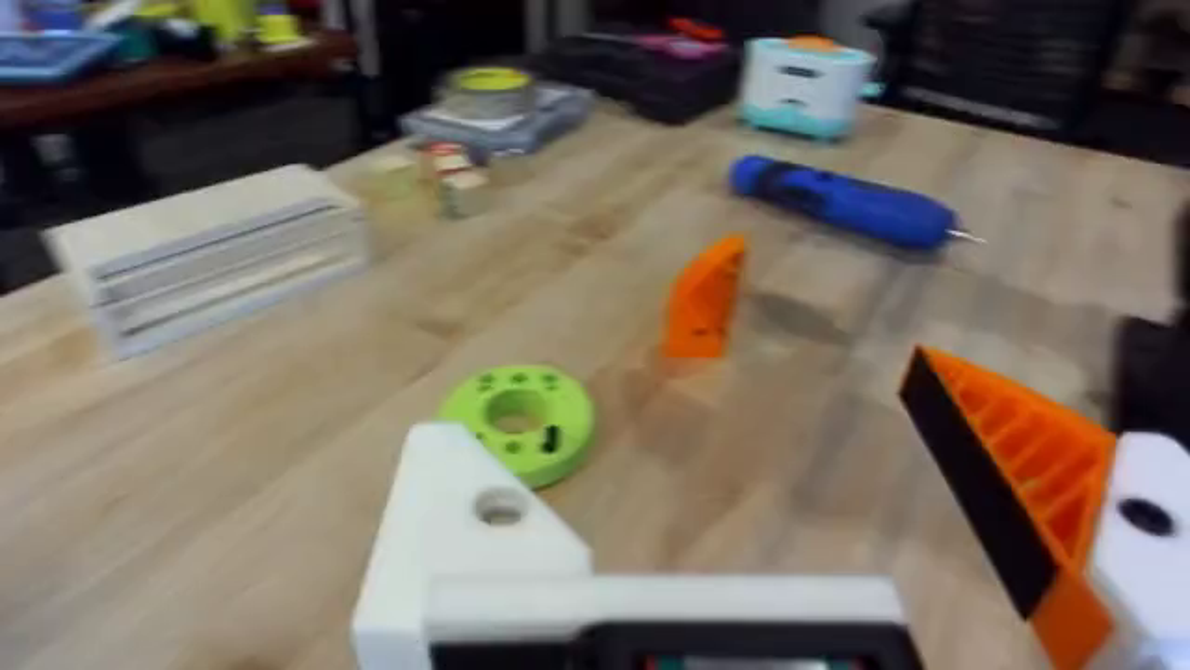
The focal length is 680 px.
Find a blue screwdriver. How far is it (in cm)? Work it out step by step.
Position in the image: (846, 201)
Edges: (730, 177), (975, 237)
Apparent size = √((975 − 730)² + (237 − 177)²) = 252 px
Actual size ≈ 22.5 cm
Distance = focal length × actual size / apparent size = 680 × 22.5 / 252 = 60.7 cm
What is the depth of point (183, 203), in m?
0.51
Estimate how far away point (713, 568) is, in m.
0.33
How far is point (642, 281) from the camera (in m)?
0.54
